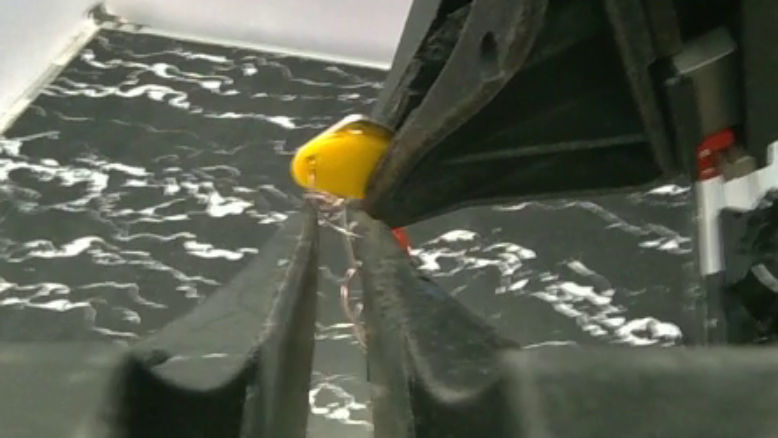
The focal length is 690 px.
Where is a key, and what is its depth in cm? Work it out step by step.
Pixel: (341, 160)
Edges: (308, 141), (373, 172)
Apparent size = √((373 − 308)² + (172 − 141)²) = 72 px
Actual size ≈ 1.9 cm
Distance = focal length × actual size / apparent size = 690 × 1.9 / 72 = 18.2 cm
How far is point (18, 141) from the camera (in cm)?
73.8
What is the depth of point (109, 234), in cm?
63.7
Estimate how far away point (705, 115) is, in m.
0.13
